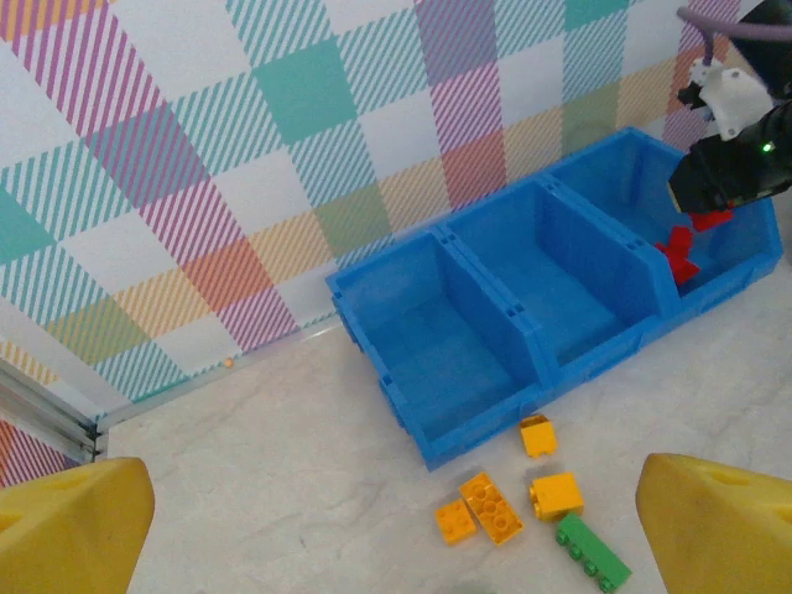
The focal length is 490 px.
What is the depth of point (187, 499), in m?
0.563
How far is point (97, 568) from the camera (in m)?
0.077
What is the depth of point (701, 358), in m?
0.534
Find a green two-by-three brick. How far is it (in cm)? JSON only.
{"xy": [587, 550], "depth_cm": 41.4}
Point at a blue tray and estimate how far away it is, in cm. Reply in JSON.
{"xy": [507, 303], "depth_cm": 49.8}
